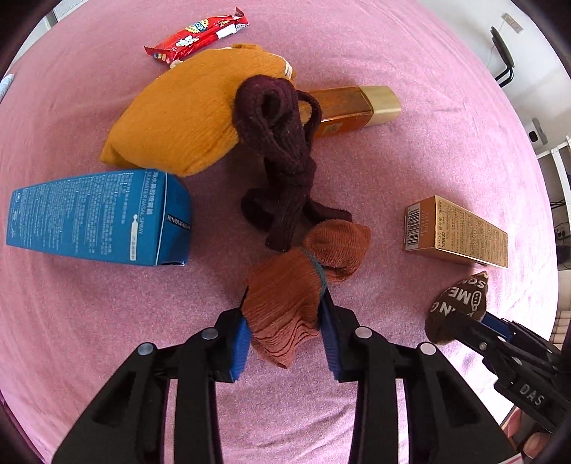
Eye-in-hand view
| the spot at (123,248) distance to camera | 8.5 cm |
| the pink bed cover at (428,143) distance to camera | 17.7 cm |
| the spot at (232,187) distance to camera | 14.5 cm |
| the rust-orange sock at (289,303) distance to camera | 9.8 cm |
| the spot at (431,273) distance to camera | 16.0 cm |
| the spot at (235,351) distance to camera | 7.3 cm |
